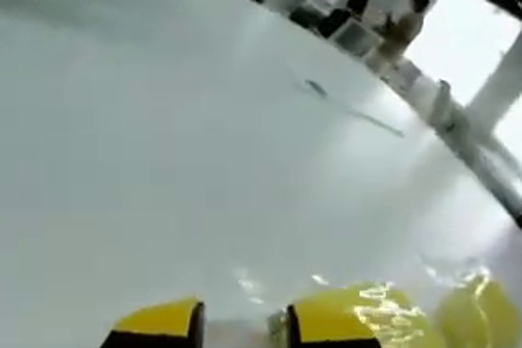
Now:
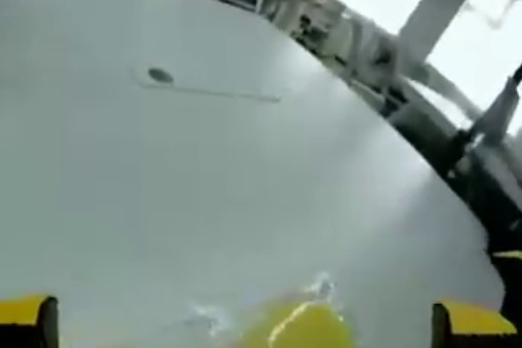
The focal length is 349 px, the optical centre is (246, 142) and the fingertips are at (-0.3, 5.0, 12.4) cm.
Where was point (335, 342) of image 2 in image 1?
[512, 311]
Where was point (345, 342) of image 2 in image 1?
[516, 313]
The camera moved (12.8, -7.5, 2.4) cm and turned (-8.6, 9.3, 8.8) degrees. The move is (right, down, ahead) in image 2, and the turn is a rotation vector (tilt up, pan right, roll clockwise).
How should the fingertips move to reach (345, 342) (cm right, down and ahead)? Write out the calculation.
In image 1: (516, 313)
Lens distortion: too large to triangulate
Depth ≈ 22.5 cm
Right of the camera ≈ 7.5 cm
Down from the camera ≈ 15.1 cm
Offset = (right, down, depth) - fingertips = (7.5, 15.1, 22.5) - (-0.3, 5.0, 12.4) = (7.8, 10.1, 10.1) cm
Between the fingers? no
